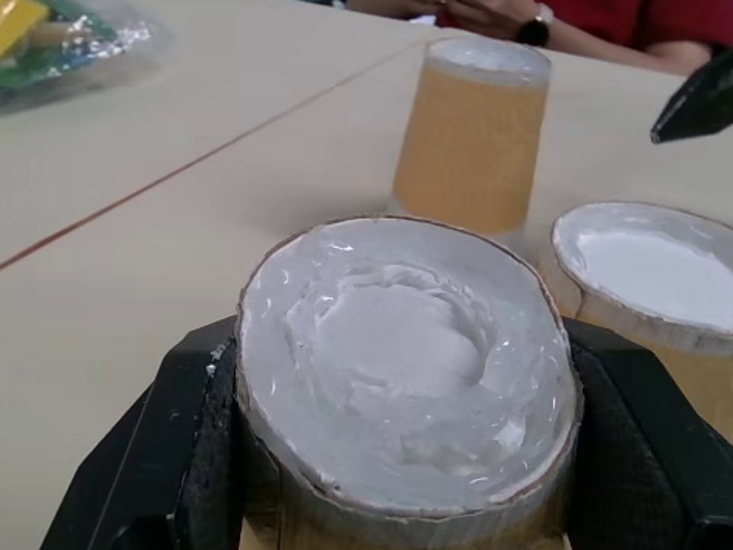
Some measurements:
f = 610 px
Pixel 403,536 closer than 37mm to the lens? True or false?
False.
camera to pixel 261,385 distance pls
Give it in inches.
2.9in.
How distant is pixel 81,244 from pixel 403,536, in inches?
9.9in.
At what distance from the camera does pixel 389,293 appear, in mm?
92mm.
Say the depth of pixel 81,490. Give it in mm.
61mm.
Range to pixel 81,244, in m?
0.272m.
